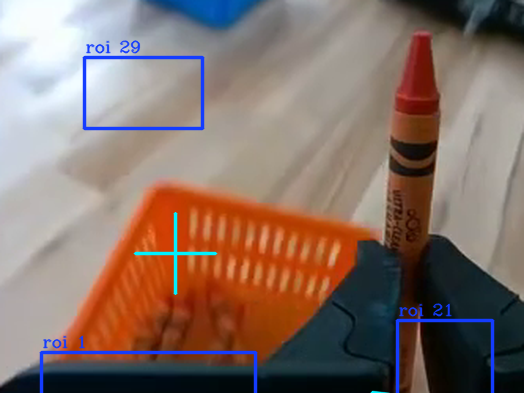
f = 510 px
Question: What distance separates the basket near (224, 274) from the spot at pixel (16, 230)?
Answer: 11.6 centimeters

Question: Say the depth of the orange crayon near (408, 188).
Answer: 8.5 centimeters

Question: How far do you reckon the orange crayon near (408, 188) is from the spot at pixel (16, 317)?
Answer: 23.6 centimeters

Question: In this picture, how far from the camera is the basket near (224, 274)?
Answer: 27.2 centimeters

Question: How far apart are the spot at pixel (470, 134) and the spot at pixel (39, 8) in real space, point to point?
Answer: 36.2 centimeters

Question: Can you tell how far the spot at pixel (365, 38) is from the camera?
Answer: 46.5 centimeters

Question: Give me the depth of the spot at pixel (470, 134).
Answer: 38.7 centimeters

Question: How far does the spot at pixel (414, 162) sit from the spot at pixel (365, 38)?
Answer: 41.3 centimeters

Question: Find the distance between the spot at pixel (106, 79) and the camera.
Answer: 39.0 centimeters

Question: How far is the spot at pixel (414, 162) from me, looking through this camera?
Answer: 8.3 centimeters

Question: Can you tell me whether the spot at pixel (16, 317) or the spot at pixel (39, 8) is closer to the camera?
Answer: the spot at pixel (16, 317)

